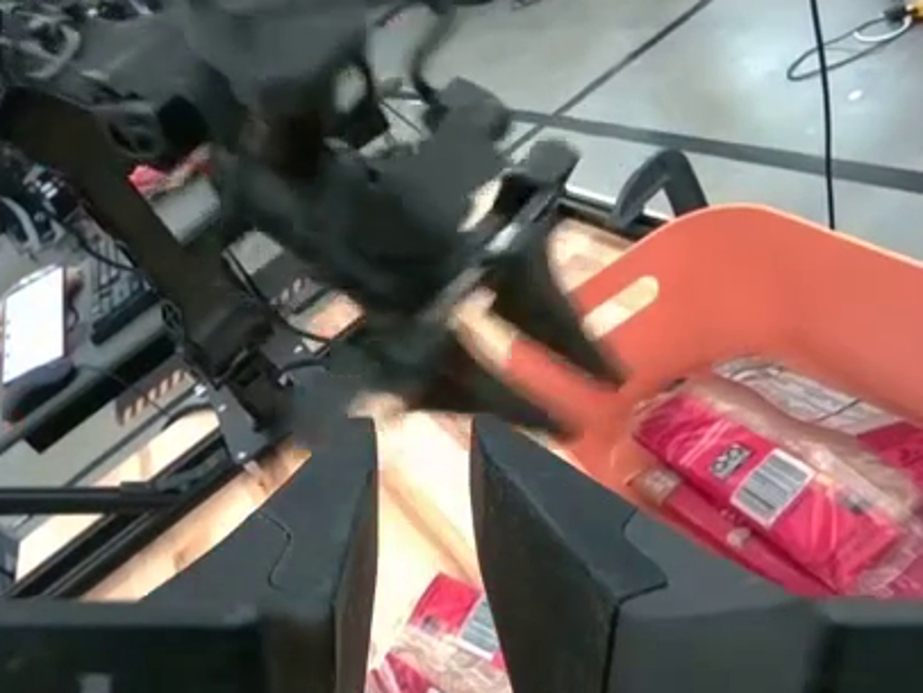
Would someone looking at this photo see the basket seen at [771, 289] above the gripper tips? Yes.
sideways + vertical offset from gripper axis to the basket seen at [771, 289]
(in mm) You'd move 247 mm right and 89 mm down.
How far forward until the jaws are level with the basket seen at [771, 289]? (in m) About 0.344 m.
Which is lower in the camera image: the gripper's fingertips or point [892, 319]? The gripper's fingertips are lower in the camera image.
